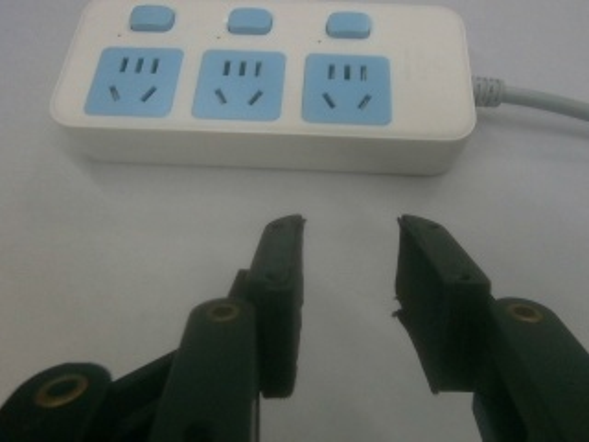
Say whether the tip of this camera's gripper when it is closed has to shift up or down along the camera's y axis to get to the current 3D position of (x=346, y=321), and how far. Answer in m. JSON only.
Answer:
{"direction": "down", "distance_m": 0.032}

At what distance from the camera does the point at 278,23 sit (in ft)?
0.563

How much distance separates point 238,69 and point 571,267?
0.159 metres

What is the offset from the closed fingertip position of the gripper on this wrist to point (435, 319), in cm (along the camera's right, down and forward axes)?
(1.2, 1.3, -3.6)

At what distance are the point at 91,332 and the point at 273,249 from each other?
0.352 feet

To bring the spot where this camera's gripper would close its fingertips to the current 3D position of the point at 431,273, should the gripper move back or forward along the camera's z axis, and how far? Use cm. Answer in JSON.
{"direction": "back", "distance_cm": 3.3}

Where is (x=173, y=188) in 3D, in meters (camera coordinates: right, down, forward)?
(-0.052, -0.014, 0.178)

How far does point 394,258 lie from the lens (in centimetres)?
16.1

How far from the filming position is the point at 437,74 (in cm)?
15.9

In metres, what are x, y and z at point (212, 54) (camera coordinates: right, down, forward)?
(-0.033, -0.069, 0.166)

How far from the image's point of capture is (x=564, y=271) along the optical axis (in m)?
0.157

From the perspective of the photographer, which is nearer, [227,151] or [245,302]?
[245,302]

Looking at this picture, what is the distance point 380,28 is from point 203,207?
10.8 cm

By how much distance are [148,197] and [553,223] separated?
0.174 metres

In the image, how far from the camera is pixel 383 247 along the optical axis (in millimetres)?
164

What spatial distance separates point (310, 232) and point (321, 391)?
0.201ft

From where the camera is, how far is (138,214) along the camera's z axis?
17.4cm

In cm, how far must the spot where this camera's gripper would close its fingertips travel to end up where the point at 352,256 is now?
5.3

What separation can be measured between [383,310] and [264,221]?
0.061m

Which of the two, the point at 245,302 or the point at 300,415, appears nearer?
the point at 245,302

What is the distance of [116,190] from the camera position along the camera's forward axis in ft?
0.587

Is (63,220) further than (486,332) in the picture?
Yes

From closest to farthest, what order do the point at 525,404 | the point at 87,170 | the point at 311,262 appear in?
1. the point at 525,404
2. the point at 311,262
3. the point at 87,170

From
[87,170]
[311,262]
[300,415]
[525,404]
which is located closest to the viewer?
[525,404]

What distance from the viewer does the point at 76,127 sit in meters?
0.158

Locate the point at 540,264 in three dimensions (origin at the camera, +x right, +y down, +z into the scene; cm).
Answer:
(10.1, 1.8, 15.8)

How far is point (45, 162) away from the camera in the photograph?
186mm
